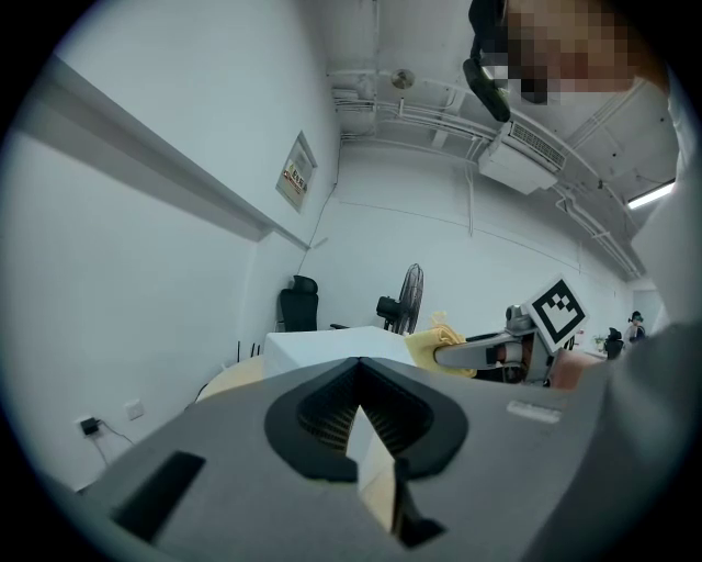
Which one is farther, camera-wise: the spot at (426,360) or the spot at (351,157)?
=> spot at (351,157)
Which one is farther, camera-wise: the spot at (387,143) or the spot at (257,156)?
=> spot at (387,143)
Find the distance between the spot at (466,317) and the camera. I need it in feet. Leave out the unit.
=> 5.3
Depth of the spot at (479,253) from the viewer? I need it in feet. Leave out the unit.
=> 5.4
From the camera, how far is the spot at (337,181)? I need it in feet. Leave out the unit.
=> 6.0
